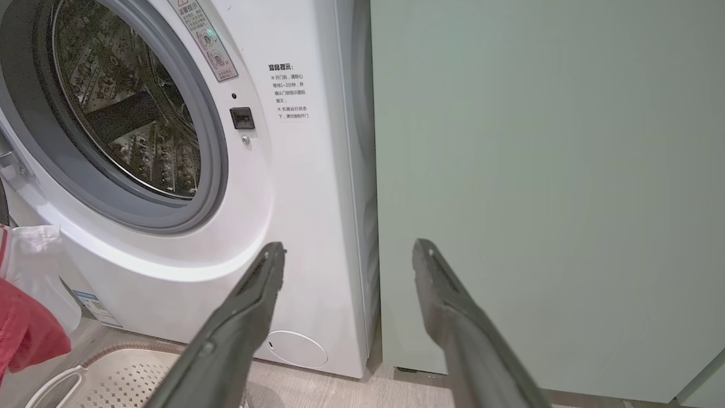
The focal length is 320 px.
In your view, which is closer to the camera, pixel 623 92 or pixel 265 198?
pixel 623 92

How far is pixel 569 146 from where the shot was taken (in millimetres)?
269

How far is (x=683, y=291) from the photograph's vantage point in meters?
0.336

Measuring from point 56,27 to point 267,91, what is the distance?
0.364m

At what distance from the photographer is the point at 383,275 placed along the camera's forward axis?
0.396 meters

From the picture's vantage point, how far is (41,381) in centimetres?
60.7

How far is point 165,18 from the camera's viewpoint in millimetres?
274

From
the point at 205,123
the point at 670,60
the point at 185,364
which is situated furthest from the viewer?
the point at 205,123

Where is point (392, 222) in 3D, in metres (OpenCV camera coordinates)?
(0.032, 0.020, 0.346)

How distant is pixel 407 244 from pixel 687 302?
304 mm

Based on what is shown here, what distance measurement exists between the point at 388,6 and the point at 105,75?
62.3 centimetres

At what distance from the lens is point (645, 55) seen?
0.223 metres

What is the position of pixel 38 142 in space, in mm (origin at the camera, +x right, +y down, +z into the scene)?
(-455, -87, 405)

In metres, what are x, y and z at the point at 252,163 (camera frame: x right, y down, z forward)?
(-0.125, -0.045, 0.352)

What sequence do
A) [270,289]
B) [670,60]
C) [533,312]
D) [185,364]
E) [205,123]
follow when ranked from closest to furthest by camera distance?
[185,364]
[270,289]
[670,60]
[205,123]
[533,312]

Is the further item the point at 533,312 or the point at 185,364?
the point at 533,312

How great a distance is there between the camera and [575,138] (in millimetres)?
265

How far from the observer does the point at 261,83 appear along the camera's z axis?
274 mm

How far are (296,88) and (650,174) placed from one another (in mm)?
308

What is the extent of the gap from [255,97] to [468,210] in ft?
0.778

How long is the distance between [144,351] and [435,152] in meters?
0.554

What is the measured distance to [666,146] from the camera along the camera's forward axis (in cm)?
25.7
